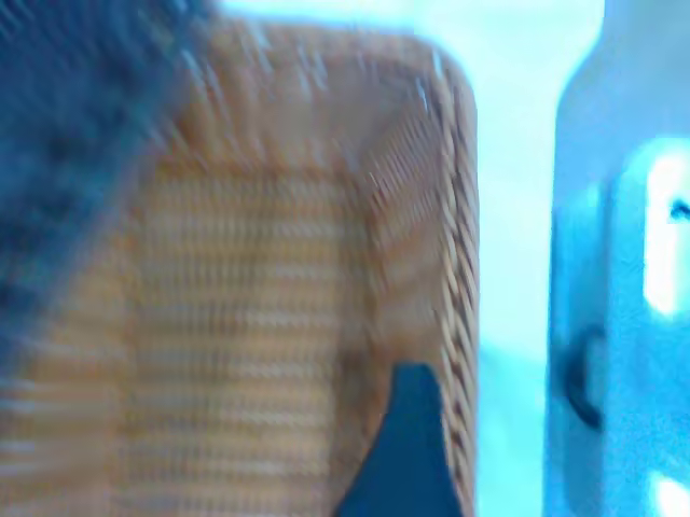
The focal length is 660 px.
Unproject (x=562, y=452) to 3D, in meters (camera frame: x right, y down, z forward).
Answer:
(0.111, 0.099, 0.352)

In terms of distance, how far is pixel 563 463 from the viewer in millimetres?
352

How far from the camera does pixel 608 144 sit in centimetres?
39.1

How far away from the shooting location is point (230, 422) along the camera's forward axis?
1.110 feet

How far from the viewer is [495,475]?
1.143 feet

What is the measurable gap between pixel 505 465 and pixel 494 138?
18.1 centimetres

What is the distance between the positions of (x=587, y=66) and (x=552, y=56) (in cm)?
2.6

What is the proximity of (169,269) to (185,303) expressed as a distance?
19mm

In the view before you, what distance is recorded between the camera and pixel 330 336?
345 millimetres

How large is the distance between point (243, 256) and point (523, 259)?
0.154m

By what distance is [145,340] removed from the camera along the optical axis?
34.1 centimetres

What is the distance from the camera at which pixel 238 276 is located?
0.347 meters

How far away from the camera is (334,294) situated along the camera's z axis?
348mm

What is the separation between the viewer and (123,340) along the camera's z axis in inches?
13.33

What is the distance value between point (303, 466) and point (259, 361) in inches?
2.28

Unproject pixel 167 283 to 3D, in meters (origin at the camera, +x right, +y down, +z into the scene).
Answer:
(-0.096, 0.009, 0.345)

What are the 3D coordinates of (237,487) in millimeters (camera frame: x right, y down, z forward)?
(-58, 111, 334)

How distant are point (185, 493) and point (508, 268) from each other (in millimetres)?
206
